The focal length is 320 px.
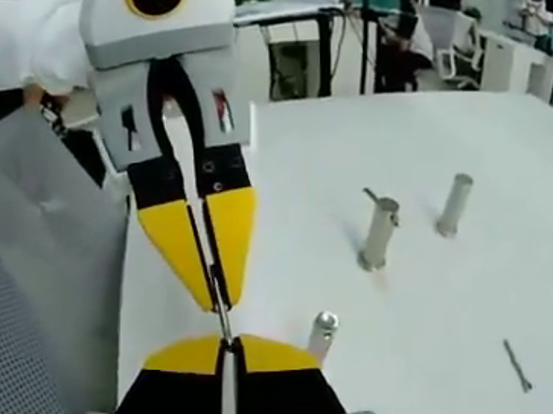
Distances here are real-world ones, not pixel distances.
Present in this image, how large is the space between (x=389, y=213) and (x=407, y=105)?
1.493 feet

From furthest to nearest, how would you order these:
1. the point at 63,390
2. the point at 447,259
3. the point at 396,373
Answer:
the point at 447,259
the point at 396,373
the point at 63,390

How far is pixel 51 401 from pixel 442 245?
358 mm

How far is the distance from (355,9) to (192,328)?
2041 millimetres

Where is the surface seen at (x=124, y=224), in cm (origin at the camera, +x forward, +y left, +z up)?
(32.2, 16.4, -2.0)

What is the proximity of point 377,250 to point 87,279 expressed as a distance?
249mm

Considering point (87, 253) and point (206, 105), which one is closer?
point (206, 105)

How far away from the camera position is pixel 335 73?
209.5cm

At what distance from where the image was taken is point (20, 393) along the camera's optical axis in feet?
0.414

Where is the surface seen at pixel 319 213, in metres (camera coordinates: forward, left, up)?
(0.339, -0.045, -0.007)

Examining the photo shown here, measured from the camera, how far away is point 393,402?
18.1 cm

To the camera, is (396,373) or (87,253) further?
(87,253)

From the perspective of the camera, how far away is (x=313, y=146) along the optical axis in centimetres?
45.6

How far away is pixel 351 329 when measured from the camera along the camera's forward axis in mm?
231

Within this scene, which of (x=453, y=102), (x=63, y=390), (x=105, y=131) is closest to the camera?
(x=105, y=131)

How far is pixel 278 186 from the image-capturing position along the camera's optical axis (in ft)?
1.243

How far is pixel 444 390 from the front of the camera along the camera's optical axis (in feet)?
0.602

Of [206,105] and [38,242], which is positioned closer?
[206,105]

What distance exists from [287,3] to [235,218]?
0.754 m

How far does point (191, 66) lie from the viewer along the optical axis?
0.471 ft

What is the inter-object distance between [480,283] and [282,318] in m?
0.192

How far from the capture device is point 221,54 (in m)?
0.148

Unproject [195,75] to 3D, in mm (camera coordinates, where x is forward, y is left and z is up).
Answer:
(144, 38, 64)
